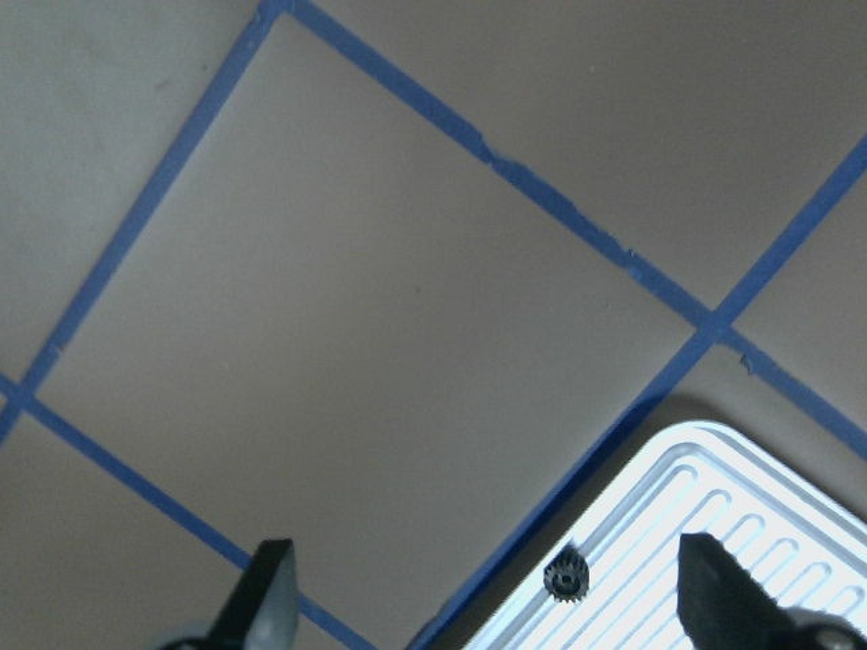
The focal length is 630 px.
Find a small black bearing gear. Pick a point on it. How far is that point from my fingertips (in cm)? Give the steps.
Where the fingertips would meet: pixel (482, 551), depth ≈ 16.0 cm
Small black bearing gear: pixel (566, 574), depth ≈ 29.5 cm
Forward = object depth − fingertip depth = 29.5 − 16.0 = 13.5 cm
Right of the fingertips ≈ 4.9 cm
Down from the fingertips ≈ 5.9 cm
Distance = √(forward² + right² + down²) = √(13.5² + 4.9² + 5.9²) = 15.5 cm
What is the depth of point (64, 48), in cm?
28.6
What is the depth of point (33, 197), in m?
0.301
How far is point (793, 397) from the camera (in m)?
0.283
